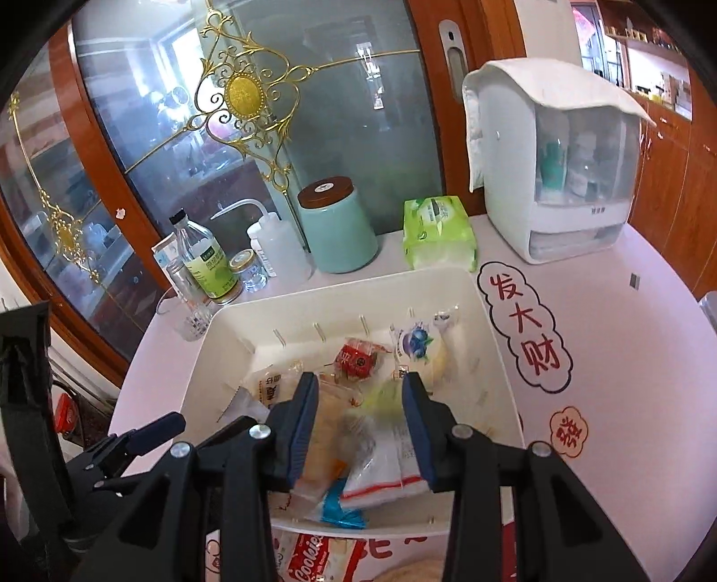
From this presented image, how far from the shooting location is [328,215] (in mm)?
375

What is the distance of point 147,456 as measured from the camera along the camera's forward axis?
0.290 m

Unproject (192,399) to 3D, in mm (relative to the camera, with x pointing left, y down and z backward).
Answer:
(186, 102, -253)

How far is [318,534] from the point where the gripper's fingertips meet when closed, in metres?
0.122

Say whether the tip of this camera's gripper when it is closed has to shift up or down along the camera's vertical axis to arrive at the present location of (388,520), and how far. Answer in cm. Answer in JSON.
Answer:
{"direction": "down", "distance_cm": 16.1}

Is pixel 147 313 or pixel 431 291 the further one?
pixel 147 313

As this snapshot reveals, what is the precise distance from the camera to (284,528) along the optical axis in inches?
5.68

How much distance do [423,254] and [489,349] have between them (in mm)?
193

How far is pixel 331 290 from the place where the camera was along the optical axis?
303mm

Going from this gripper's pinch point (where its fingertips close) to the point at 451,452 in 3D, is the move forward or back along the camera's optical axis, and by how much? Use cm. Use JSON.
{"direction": "back", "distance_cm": 5.8}

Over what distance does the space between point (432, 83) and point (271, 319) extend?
0.446 metres

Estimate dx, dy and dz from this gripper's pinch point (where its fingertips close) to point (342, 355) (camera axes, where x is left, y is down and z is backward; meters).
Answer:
(0.021, 0.018, -0.179)

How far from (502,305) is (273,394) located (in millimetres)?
304

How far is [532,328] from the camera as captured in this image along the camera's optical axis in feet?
0.966

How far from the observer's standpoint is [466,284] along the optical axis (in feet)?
0.874

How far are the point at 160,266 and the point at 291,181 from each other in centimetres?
33.5

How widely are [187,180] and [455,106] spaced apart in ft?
1.646

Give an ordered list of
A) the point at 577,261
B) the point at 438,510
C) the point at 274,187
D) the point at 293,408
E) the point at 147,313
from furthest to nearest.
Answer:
the point at 147,313 → the point at 274,187 → the point at 577,261 → the point at 438,510 → the point at 293,408

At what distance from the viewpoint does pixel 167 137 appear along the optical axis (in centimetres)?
33.4

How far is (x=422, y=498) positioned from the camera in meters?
0.204

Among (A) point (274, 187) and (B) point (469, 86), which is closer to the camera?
(B) point (469, 86)

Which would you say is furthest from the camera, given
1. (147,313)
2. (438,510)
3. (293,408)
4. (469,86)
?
(147,313)

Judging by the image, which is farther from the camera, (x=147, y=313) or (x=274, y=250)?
(x=147, y=313)

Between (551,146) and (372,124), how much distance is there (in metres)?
0.288

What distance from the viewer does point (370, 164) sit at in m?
0.445

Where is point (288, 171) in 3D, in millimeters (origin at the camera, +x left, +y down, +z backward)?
(126, -244, -433)

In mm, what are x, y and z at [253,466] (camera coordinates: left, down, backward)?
(28, 43, -61)
